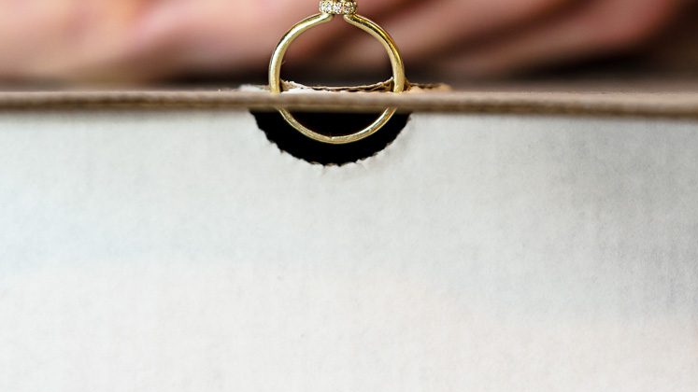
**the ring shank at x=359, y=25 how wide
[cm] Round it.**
approx. 2 cm

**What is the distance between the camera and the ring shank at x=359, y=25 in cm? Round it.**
approx. 34 cm

